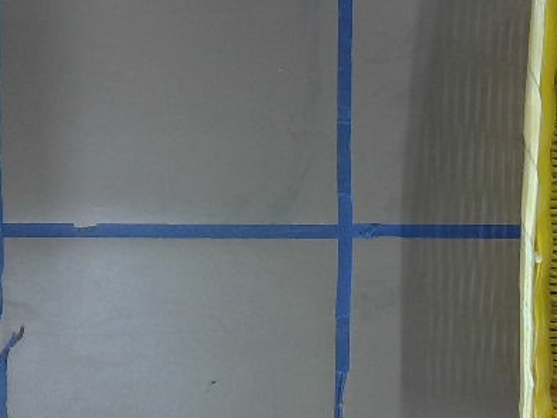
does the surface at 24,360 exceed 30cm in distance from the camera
Yes.

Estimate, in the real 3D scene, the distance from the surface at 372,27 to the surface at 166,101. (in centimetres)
Roughly 15.2cm in a straight line.

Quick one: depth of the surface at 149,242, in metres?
Depth: 0.474m.

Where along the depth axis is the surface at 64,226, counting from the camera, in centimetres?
I'd say 47.7cm.

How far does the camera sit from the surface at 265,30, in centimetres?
The surface at 265,30 sits about 45.8cm away.

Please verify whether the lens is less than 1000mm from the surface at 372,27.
Yes.

